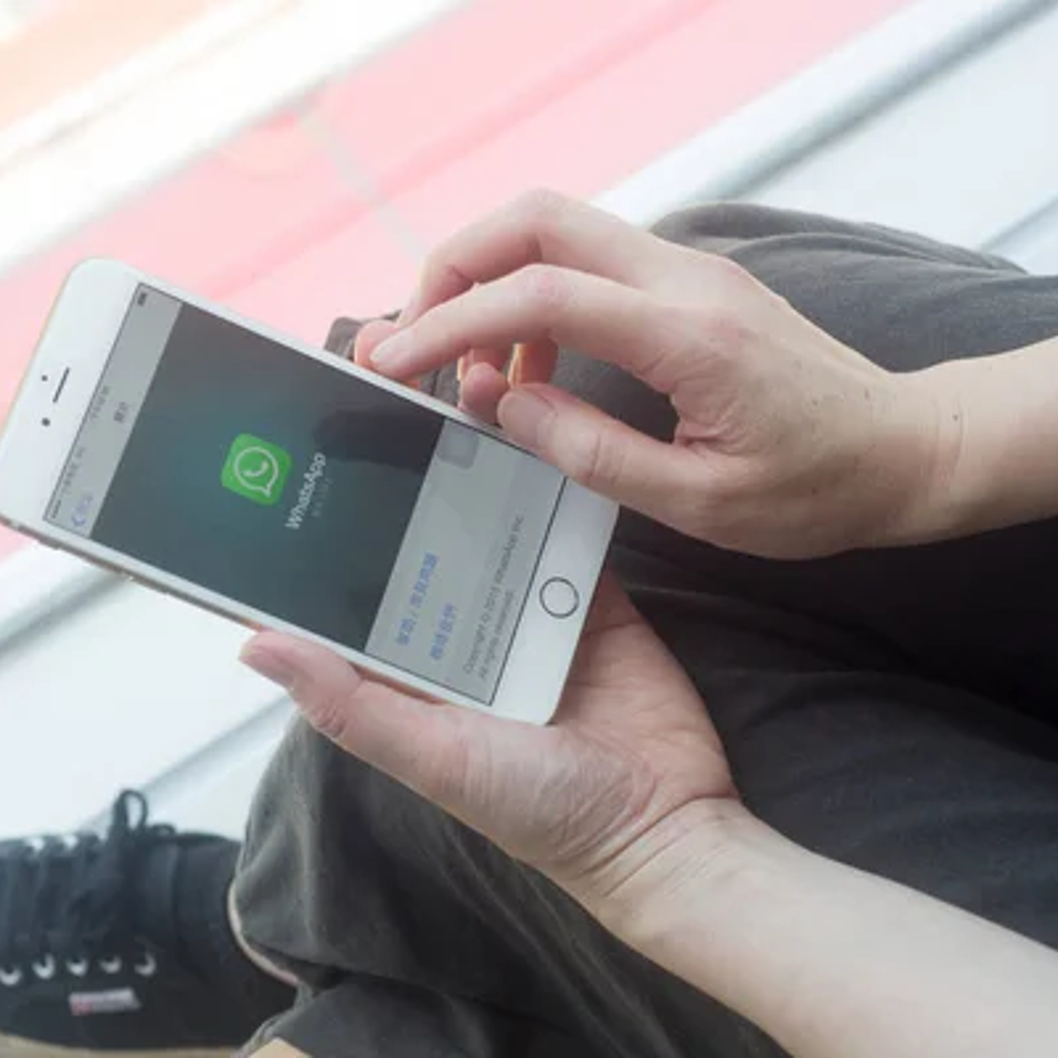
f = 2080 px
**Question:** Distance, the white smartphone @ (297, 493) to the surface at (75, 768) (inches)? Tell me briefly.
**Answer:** Best guess: 9.0 inches.

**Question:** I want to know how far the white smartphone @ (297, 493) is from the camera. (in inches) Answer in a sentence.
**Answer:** It's 20.1 inches away.

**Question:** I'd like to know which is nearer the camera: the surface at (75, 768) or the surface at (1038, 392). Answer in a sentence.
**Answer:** The surface at (1038, 392) is in front.

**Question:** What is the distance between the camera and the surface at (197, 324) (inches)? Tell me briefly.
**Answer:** Approximately 20.0 inches.

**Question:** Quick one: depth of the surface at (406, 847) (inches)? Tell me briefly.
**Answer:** About 21.2 inches.

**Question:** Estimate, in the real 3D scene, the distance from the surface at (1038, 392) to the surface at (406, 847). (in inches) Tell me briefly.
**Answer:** ~7.8 inches

